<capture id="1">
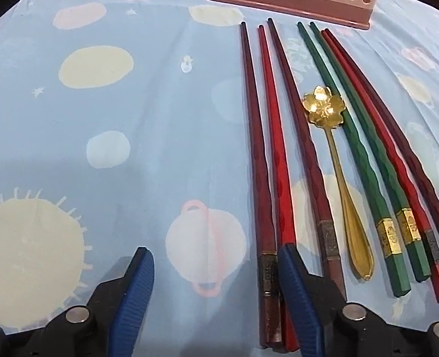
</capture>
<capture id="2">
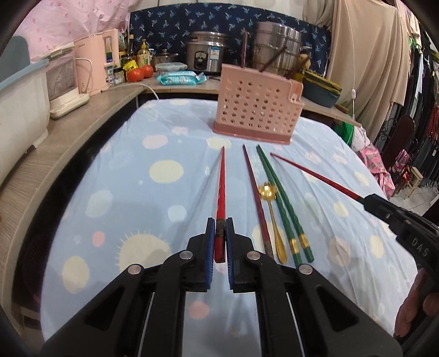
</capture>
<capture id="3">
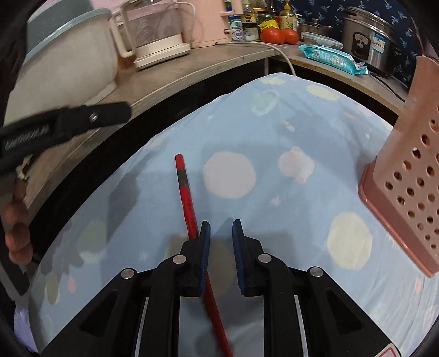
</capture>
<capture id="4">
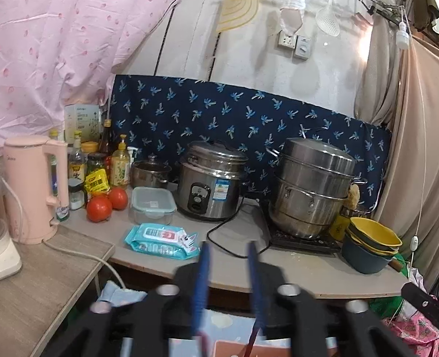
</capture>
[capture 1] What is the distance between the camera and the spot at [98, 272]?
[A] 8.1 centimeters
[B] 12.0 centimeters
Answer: B
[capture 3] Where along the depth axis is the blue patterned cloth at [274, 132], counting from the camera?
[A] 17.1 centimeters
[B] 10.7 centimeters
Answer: A
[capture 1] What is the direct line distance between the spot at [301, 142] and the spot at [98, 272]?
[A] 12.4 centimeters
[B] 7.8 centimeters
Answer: A
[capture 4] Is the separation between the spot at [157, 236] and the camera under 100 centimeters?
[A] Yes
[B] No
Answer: A
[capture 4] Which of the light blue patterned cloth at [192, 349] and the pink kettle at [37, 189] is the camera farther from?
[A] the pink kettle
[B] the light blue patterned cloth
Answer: A
